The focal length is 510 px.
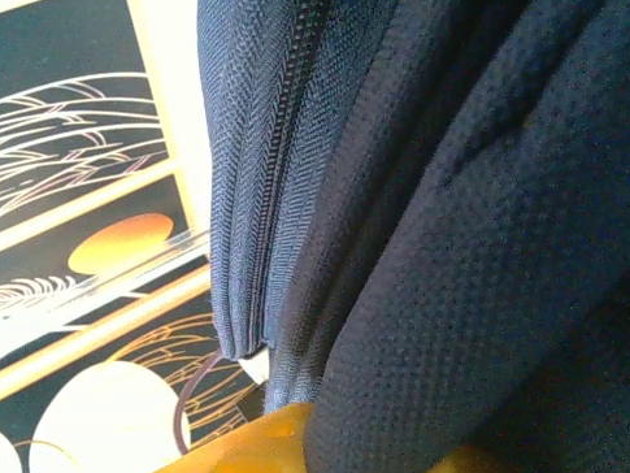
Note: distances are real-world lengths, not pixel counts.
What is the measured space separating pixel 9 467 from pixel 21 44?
69.6 centimetres

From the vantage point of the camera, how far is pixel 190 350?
920 mm

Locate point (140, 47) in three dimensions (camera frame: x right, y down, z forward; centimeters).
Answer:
(-17.9, -19.4, 52.8)

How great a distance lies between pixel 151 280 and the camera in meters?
0.960

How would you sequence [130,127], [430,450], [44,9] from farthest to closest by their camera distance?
[130,127]
[44,9]
[430,450]

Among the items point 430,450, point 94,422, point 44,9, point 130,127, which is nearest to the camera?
point 430,450

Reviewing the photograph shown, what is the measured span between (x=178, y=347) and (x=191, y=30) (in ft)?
1.881

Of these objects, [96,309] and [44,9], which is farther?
[96,309]

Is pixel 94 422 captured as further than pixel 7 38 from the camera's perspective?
Yes

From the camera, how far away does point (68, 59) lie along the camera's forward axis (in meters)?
0.494

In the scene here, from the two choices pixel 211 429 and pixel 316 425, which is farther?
pixel 211 429

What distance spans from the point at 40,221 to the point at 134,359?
12.72 inches

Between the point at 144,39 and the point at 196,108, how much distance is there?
14.6 cm

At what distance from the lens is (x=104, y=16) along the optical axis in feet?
1.555

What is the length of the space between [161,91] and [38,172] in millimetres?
175

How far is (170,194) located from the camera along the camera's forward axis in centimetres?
81.8

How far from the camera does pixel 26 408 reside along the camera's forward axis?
856 millimetres

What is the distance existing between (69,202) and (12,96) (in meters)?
0.216

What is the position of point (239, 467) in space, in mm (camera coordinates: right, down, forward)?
(-10, 32, 70)

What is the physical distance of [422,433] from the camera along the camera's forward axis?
6.0 cm

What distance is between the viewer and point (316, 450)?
6.9cm

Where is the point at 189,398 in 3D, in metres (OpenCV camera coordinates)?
(-0.219, 0.281, 0.889)

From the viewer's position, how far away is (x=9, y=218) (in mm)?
650
